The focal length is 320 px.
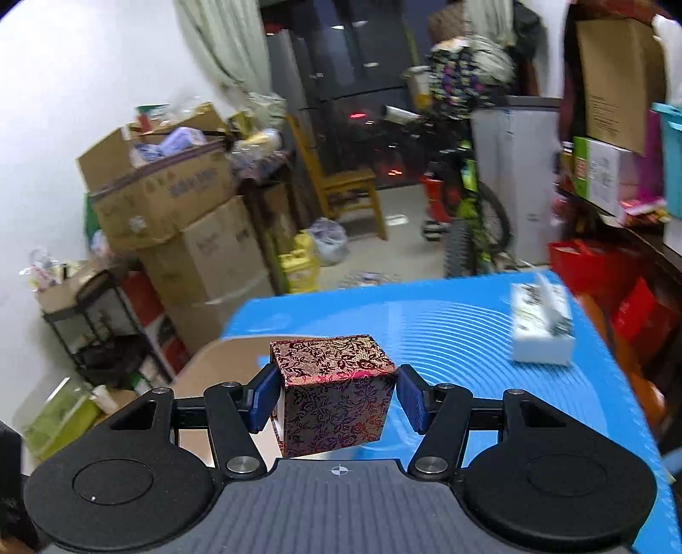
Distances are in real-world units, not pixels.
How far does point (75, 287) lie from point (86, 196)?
21.15 inches

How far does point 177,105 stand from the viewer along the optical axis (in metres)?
1.345

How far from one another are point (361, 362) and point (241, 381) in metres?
0.324

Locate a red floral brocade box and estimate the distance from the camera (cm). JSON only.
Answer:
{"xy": [336, 392], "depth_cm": 12.4}

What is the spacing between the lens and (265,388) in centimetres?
11.1

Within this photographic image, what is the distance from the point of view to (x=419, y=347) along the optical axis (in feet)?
1.554

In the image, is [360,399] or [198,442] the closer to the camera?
[360,399]

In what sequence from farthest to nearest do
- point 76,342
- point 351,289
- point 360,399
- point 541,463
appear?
1. point 76,342
2. point 351,289
3. point 360,399
4. point 541,463

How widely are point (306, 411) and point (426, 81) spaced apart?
8.491ft

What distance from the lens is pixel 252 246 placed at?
124.9 cm

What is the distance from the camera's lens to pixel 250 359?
395 millimetres

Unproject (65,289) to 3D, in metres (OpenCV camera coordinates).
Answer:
(-0.846, -0.034, 0.710)

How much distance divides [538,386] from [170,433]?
0.419m

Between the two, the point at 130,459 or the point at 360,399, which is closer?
the point at 130,459

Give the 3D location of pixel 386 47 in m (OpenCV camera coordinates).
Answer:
(0.449, -2.409, 2.315)

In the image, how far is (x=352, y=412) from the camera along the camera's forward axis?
0.430 ft

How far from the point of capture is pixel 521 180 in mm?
1182

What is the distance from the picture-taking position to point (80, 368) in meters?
0.905
